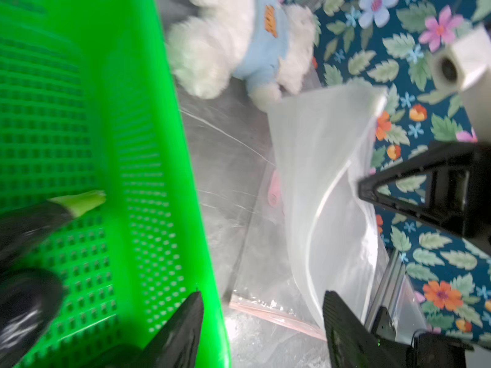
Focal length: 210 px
1. quick check: the perforated green plastic basket at (135,127) left or right of the tool tip
A. left
B. right
A.
2. How far away along the pointing direction is the perforated green plastic basket at (135,127) from the gripper fingertips?
A. 65 mm
B. 111 mm
C. 189 mm
B.
